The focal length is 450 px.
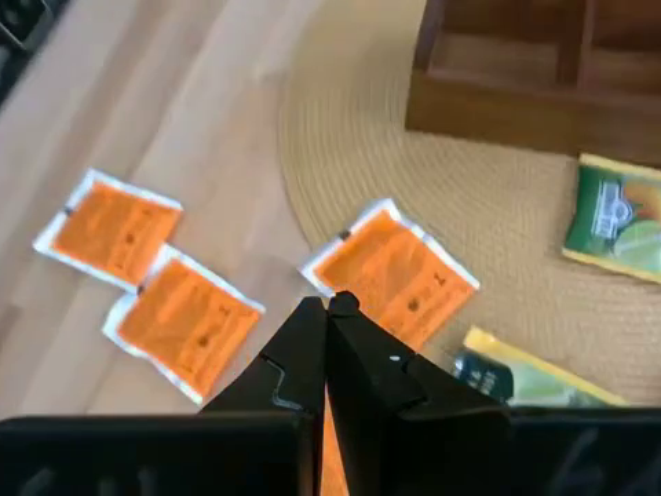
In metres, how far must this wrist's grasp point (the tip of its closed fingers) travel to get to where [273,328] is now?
0.148

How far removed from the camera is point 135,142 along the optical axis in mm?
303

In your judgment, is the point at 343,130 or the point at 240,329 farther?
the point at 343,130

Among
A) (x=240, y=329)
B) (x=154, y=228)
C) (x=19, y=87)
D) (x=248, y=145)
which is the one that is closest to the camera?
(x=240, y=329)

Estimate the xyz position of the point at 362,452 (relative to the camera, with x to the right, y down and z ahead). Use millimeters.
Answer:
(5, 33, 74)

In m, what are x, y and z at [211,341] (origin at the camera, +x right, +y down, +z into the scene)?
(-0.067, 0.052, 0.246)

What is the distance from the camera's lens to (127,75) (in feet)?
1.068

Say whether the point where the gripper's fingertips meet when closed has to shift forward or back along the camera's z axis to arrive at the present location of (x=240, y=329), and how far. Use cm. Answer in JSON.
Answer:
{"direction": "forward", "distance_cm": 13.8}

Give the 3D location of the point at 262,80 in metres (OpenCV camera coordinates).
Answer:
(-0.049, -0.118, 0.312)

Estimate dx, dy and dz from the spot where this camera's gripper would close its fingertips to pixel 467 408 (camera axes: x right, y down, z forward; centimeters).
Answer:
(1.7, 0.3, -5.1)

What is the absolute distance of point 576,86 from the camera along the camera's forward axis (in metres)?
0.248

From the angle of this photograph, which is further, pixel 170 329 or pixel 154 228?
pixel 154 228

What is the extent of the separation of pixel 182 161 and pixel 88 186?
0.217 feet

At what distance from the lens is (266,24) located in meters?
0.331

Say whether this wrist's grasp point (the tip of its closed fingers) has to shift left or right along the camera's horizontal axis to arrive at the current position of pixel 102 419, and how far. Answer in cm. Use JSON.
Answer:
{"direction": "left", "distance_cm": 1.8}

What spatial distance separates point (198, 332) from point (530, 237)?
191 millimetres

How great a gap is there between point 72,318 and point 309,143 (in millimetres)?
184

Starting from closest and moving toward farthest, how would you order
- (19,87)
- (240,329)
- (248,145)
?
(240,329) < (248,145) < (19,87)

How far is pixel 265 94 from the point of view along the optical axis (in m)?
0.308

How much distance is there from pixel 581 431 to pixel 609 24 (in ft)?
0.978

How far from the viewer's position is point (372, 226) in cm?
26.2

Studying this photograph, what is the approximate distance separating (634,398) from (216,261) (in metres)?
0.225

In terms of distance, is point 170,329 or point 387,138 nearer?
point 170,329

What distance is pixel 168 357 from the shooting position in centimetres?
24.3

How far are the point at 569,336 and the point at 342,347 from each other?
19.7cm

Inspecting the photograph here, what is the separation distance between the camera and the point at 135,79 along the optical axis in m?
0.323

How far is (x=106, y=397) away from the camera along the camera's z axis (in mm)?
243
